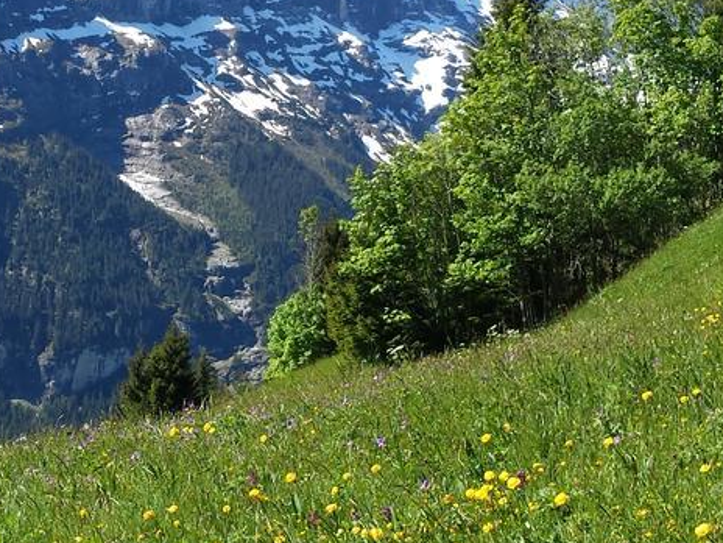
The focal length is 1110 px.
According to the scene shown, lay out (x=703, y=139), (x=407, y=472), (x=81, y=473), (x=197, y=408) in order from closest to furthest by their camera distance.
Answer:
(x=407, y=472) → (x=81, y=473) → (x=197, y=408) → (x=703, y=139)

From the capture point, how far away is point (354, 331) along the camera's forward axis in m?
38.8

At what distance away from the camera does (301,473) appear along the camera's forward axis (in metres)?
8.48

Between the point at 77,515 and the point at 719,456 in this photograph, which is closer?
the point at 719,456

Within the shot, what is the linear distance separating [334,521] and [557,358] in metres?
5.37

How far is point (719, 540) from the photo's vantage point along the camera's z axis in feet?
18.1

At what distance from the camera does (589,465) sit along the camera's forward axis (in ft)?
24.2

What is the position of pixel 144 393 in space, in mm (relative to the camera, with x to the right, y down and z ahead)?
(-9543, 5365, 47918)

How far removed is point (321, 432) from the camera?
10.0 m

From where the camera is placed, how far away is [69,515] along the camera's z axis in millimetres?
8515

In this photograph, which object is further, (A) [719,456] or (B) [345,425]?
(B) [345,425]

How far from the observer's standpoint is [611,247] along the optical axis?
39972 mm

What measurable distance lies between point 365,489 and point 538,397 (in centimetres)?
251

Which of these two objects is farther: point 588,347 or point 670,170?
point 670,170

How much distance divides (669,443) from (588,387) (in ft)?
7.47

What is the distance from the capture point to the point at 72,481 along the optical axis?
9.82 metres

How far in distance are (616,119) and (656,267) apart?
9166 mm

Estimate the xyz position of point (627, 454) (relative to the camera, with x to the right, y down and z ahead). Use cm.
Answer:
(158, 111, 734)

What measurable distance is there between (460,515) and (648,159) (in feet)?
119

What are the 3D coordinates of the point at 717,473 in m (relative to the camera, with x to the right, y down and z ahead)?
(1.89, 1.09, 6.63)

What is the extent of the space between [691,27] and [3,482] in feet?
146

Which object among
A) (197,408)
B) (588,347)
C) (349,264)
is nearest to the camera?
(588,347)

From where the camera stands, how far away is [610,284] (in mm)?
33856
